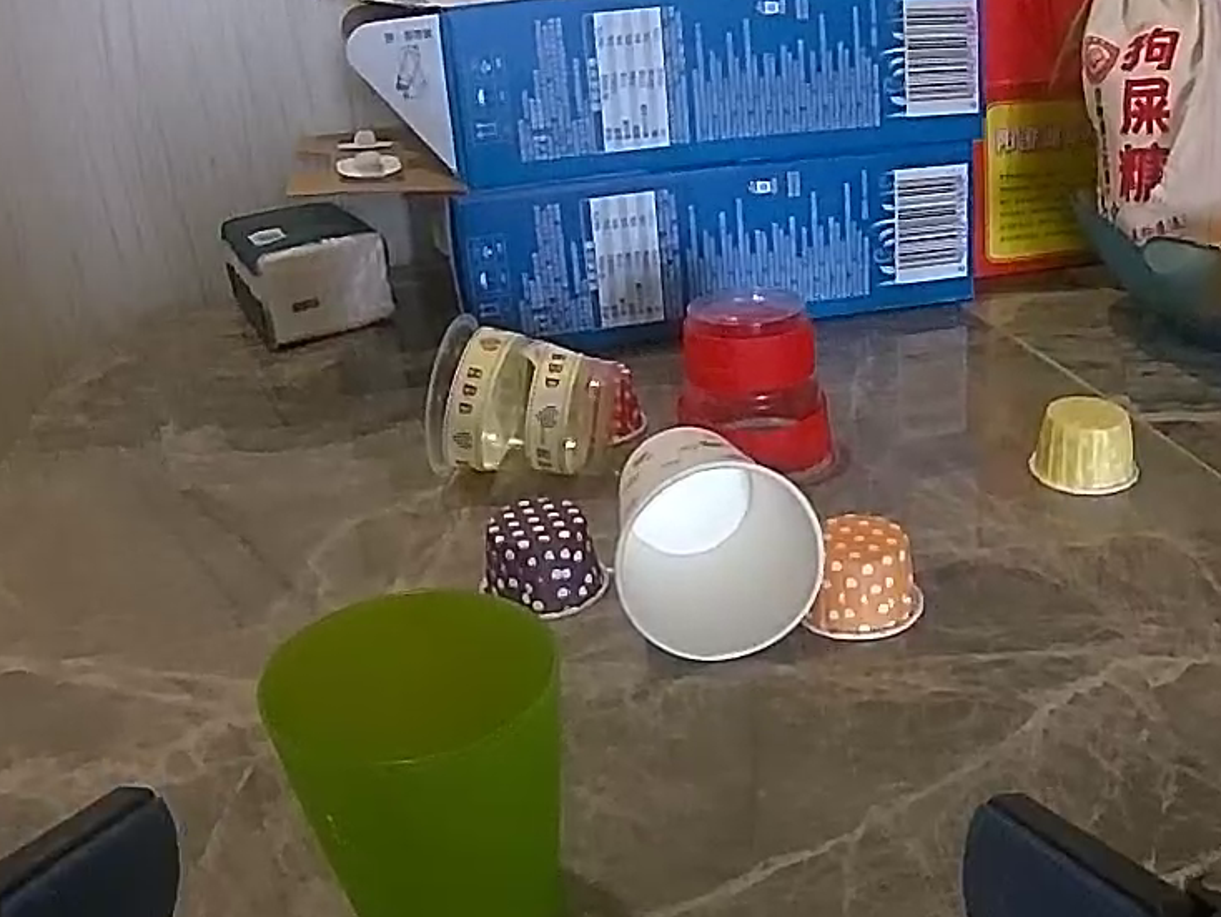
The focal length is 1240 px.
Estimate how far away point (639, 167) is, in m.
0.664
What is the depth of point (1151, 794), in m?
0.337
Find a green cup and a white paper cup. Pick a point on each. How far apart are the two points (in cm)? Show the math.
Green cup: at (416, 709), depth ~ 31.9 cm
White paper cup: at (721, 560), depth ~ 41.6 cm
Offset across the image ~ 9.7 cm
Depth offset = 41.6 - 31.9 = 9.7 cm
Total distance = sqrt(offset across the image**2 + depth offset**2) = sqrt(9.7**2 + 9.7**2) = 13.7 cm
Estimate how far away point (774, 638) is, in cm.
42.6
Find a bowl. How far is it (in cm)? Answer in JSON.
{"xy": [1220, 297], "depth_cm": 57.0}
